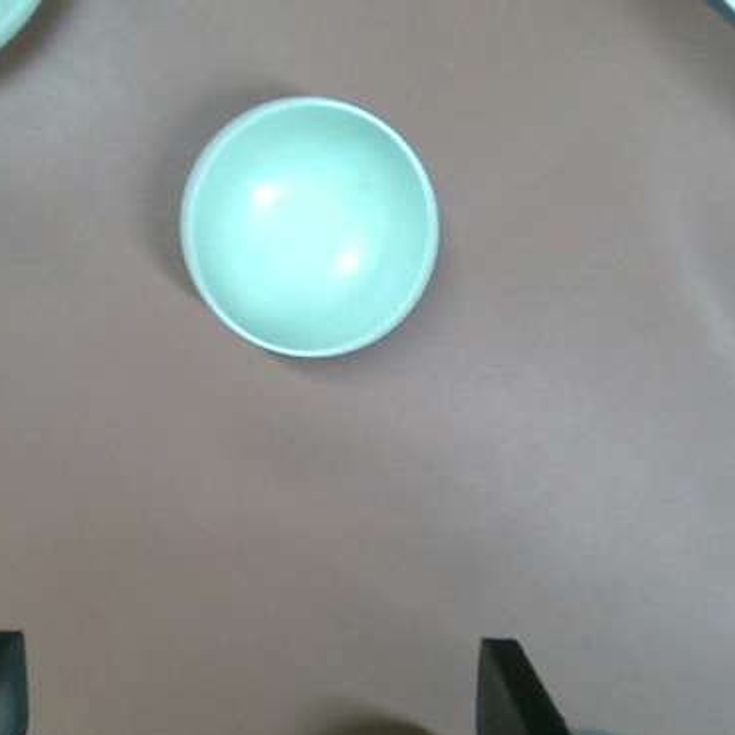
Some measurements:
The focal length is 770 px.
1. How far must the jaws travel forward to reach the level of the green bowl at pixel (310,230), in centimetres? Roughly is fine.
30
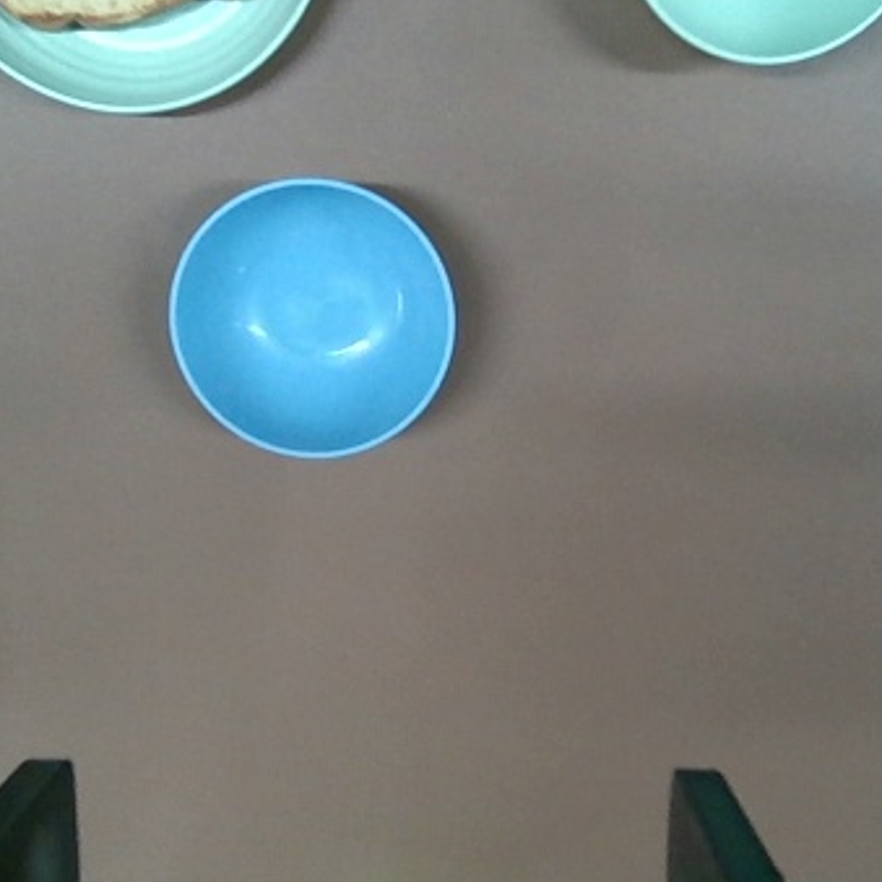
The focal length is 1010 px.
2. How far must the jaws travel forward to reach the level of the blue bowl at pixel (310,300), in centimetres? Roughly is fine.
37
